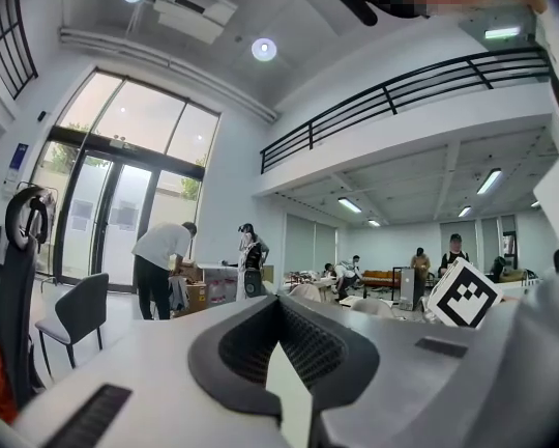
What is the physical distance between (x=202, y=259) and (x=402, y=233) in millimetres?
6885

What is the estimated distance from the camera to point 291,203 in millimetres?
4809

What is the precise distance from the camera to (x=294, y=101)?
3.64m

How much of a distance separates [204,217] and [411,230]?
7.06 m

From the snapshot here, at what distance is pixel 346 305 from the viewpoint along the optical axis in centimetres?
179.5

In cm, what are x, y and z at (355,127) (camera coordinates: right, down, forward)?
(138.3, -174.5, 240.0)

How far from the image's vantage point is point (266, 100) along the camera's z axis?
381.2cm

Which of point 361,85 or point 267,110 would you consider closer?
point 361,85

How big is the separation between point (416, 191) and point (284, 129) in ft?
12.39

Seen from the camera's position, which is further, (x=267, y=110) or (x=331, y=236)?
(x=331, y=236)

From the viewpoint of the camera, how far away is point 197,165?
3178 millimetres

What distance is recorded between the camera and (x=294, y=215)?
4.87 metres

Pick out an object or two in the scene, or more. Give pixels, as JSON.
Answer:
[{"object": "glass doors", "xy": [122, 225]}]

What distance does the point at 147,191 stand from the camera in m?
2.48

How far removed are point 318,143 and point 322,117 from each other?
2.135ft

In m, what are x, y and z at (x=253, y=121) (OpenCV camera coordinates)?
(-0.767, -2.990, 4.055)

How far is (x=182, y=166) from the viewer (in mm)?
2970

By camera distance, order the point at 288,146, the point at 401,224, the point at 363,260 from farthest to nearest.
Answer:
1. the point at 363,260
2. the point at 401,224
3. the point at 288,146
